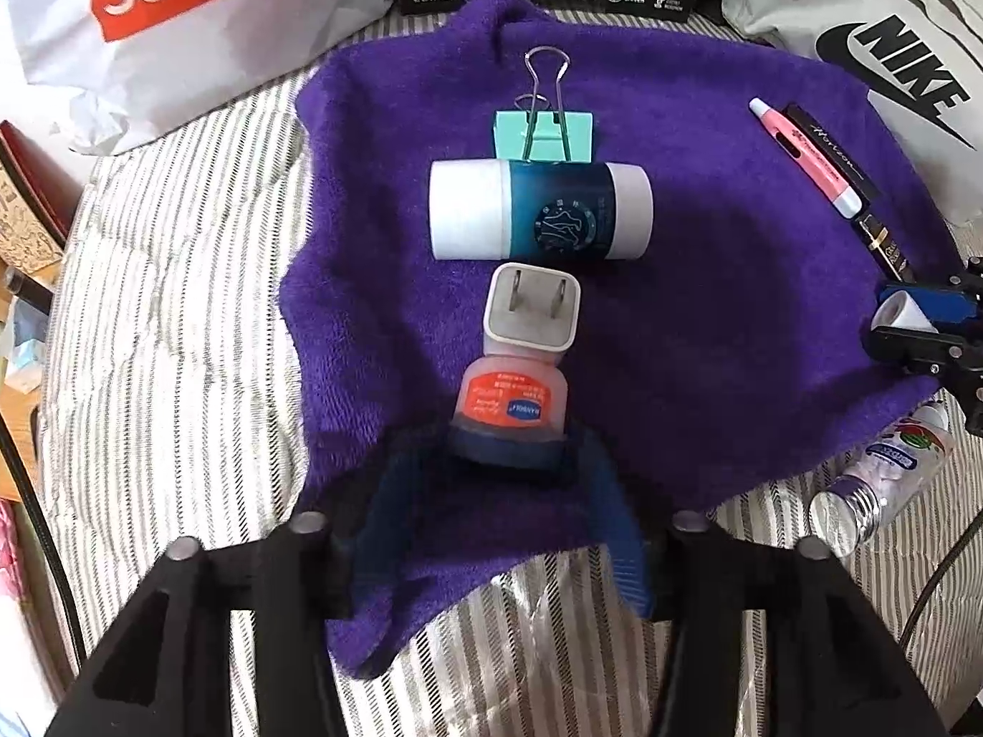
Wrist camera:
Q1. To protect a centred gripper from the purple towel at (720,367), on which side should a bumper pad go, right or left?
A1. right

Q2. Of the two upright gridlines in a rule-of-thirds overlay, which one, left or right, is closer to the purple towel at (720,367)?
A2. right

